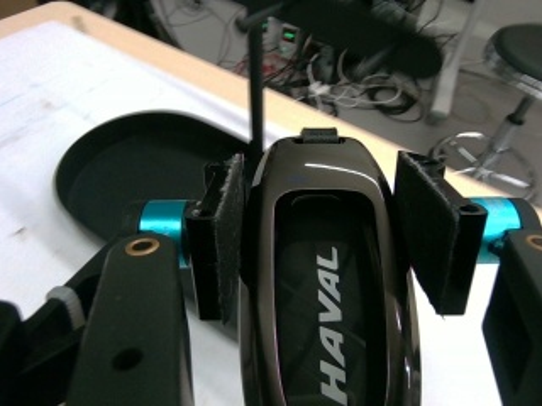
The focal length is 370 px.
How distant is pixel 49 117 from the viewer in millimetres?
416

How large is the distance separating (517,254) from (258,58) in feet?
0.728

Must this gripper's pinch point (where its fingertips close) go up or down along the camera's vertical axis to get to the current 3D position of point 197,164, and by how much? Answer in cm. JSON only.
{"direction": "up", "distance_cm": 4.4}

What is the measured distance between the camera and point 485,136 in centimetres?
135.3

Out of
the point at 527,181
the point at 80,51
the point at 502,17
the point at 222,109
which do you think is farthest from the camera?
the point at 502,17

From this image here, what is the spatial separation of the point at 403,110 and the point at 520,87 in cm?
75.5

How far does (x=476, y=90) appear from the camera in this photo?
1.643 meters

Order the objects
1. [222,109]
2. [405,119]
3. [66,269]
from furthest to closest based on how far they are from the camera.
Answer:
[405,119]
[222,109]
[66,269]

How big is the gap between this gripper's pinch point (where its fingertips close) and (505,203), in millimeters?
50

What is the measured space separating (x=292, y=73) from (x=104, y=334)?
1405mm

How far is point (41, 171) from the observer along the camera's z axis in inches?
14.37

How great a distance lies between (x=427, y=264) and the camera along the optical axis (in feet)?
0.282

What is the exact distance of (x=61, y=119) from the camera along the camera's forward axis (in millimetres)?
415

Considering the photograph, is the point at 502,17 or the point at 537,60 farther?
the point at 502,17

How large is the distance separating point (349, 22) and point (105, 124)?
0.269 m

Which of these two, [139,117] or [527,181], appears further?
[527,181]

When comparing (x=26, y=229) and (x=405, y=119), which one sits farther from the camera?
(x=405, y=119)

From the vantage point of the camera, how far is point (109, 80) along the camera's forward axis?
1.525 feet

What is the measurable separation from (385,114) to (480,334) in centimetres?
134.7

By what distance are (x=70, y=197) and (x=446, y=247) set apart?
1.123ft

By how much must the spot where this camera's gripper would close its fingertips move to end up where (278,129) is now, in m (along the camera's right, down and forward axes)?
(-0.006, -0.089, 0.301)

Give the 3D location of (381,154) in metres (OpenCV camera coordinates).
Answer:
(0.121, -0.053, 0.396)

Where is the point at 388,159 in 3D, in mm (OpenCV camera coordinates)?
(128, -47, 393)

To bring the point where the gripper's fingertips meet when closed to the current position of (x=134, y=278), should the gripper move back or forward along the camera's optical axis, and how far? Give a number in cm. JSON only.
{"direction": "back", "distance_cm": 4.6}

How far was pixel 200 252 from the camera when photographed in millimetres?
77

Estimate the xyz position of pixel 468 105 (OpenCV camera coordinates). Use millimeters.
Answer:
(867, -428, 1564)

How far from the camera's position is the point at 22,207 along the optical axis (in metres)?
0.337
